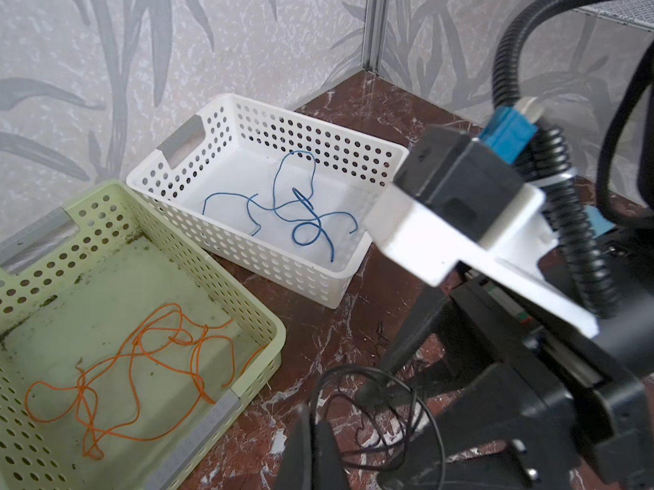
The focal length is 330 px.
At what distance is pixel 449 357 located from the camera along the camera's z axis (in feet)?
0.611

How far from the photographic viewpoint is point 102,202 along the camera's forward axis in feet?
1.269

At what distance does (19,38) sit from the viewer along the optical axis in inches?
13.13

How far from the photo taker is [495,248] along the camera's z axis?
0.113 meters

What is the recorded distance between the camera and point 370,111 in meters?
0.621

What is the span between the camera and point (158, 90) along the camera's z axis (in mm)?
464

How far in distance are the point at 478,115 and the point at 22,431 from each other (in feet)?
2.601

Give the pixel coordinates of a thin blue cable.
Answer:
(305, 223)

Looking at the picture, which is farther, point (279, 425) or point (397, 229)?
point (279, 425)

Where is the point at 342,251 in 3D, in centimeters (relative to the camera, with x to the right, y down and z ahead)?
(2.0, 0.9, 43.4)

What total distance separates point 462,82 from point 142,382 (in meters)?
0.704

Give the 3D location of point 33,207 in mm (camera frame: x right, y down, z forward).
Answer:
(-385, -45, 418)

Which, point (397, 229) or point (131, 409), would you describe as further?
point (131, 409)

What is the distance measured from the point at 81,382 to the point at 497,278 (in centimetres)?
40.1

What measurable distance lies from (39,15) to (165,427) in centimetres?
41.5

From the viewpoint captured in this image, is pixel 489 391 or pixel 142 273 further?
pixel 142 273

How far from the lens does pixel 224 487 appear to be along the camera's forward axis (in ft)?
0.946

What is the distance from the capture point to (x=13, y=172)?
0.384 m
